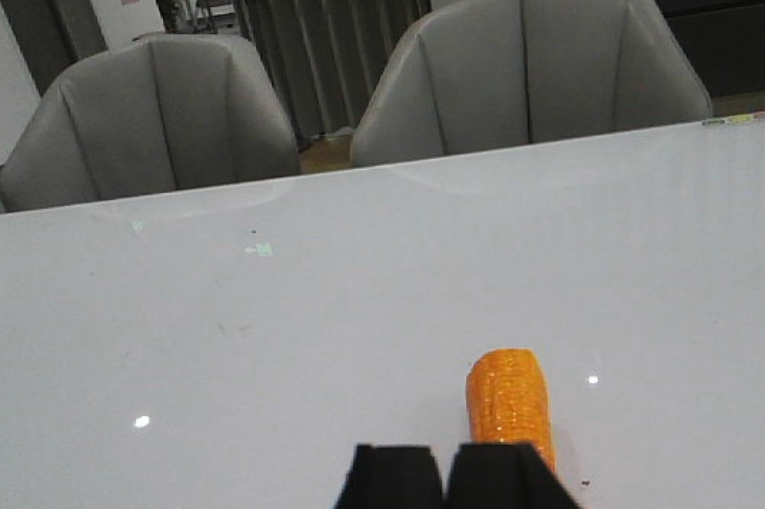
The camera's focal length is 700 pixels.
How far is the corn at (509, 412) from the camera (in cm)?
35.0
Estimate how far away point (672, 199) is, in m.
0.65
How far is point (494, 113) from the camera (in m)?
1.00
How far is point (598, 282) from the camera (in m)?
0.53
